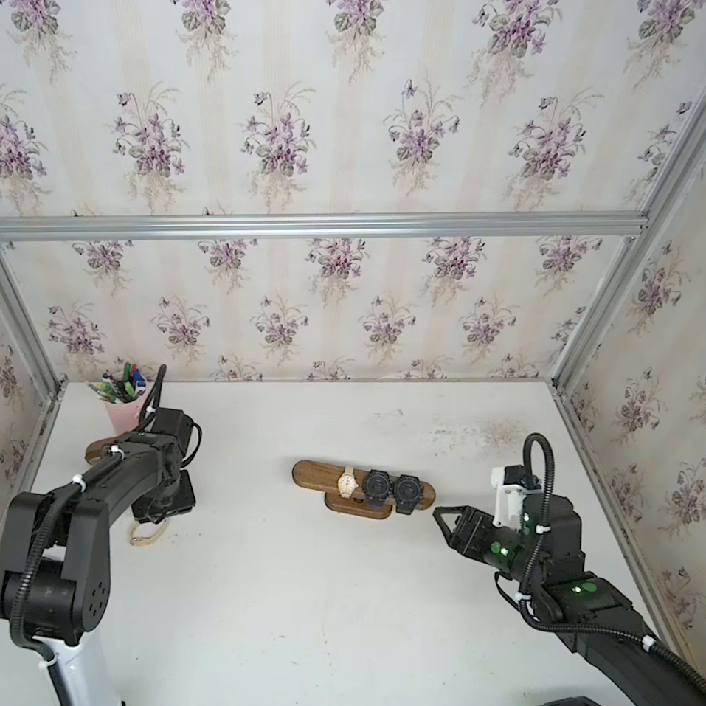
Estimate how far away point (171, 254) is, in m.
1.025
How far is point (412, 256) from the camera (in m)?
1.040
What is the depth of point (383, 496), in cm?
92.6
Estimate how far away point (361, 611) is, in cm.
90.0
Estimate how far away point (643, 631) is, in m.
0.545
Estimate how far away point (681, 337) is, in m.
0.932
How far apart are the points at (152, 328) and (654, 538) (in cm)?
105.9
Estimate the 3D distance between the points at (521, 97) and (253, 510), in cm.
81.1
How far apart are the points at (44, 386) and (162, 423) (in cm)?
54.6
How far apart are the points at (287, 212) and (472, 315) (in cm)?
45.3
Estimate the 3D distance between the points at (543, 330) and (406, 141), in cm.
52.2
